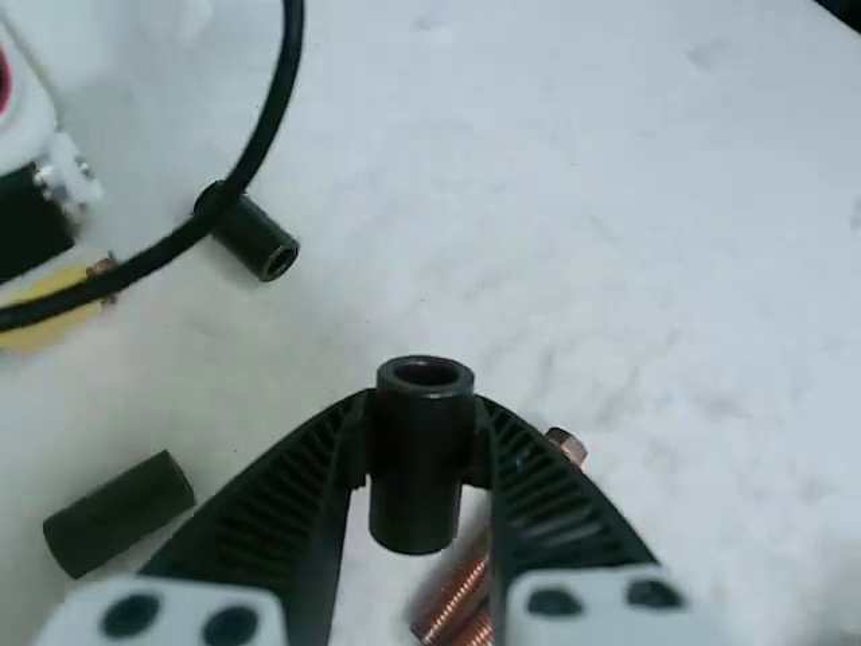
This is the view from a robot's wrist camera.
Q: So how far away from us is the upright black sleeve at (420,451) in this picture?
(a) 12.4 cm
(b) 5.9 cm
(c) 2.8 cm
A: a
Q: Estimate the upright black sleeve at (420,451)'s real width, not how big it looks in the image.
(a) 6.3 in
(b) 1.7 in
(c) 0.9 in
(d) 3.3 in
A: c
